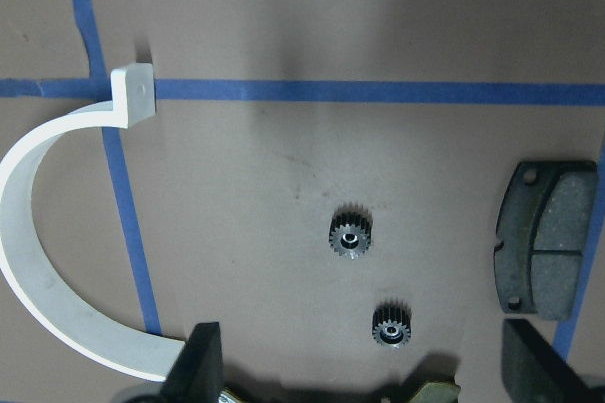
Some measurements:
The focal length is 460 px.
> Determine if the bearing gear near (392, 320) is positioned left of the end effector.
No
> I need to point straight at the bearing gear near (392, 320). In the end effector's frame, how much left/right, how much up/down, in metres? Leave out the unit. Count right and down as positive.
0.026, 0.040
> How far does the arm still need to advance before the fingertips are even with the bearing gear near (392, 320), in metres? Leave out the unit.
0.094
